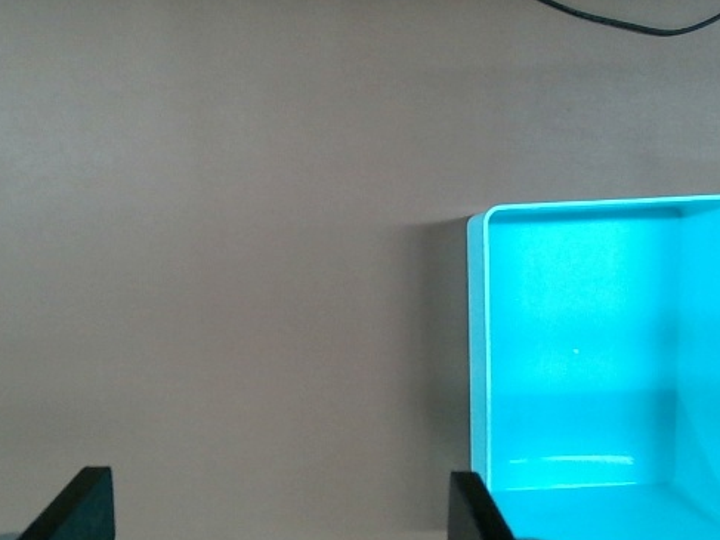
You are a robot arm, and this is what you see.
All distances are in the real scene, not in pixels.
The segment joining the spot at pixel (163,361) and the spot at pixel (609,221) has a length of 48.9 centimetres.
Judging by eye, the bin seen at (476,361) is 58.0 centimetres from the camera.
The distance between the lens and the spot at pixel (365,187) is 58.8 centimetres.
In camera coordinates, the spot at pixel (358,162) has a depth of 58.5 centimetres.
The camera sees the spot at pixel (609,221) at a depth of 60.5 centimetres.
